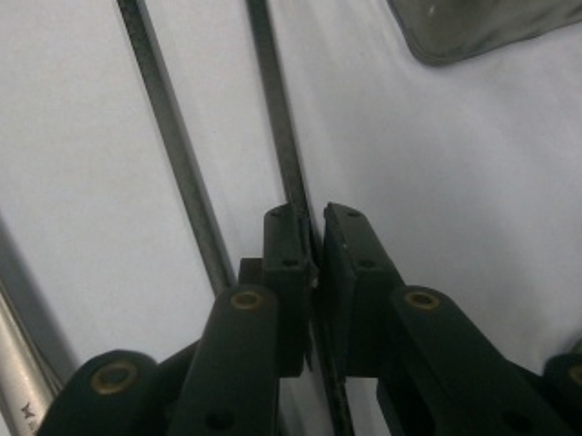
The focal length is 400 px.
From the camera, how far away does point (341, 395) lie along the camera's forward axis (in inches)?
3.56

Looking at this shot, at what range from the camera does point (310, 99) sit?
122 mm

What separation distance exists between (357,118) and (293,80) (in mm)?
23

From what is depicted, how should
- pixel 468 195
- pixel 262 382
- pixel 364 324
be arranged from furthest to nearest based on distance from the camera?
pixel 468 195 → pixel 364 324 → pixel 262 382

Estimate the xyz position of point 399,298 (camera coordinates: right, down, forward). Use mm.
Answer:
(19, 14, 71)

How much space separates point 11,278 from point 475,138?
14.1 cm

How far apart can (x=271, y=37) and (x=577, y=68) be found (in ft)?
0.317

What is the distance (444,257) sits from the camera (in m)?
0.114

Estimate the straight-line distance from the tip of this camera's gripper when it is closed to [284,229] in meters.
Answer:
0.025

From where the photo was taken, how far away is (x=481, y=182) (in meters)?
0.119

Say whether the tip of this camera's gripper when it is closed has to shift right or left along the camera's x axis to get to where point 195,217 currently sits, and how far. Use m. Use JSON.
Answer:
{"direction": "left", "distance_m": 0.031}

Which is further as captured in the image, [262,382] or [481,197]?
[481,197]

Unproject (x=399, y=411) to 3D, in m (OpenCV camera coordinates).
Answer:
(0.017, 0.031, 0.065)

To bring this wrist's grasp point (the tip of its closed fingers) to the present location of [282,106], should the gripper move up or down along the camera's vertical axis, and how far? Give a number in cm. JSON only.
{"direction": "up", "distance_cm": 4.1}

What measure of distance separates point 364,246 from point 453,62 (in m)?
0.078

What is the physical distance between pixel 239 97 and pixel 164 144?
27 mm

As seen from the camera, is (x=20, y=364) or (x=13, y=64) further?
(x=13, y=64)

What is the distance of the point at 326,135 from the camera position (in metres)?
0.120

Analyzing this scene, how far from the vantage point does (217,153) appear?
0.117 m

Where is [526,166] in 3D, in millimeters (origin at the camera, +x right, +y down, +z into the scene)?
(70, -15, 121)

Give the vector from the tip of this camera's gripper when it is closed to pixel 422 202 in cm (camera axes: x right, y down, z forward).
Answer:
(3.5, -1.1, 0.4)

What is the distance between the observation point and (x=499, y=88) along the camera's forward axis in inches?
4.93

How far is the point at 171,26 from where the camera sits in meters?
0.124

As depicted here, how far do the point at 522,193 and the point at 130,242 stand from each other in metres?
0.115

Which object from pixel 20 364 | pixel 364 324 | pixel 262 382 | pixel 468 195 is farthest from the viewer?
pixel 468 195

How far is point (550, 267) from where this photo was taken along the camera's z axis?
0.115m
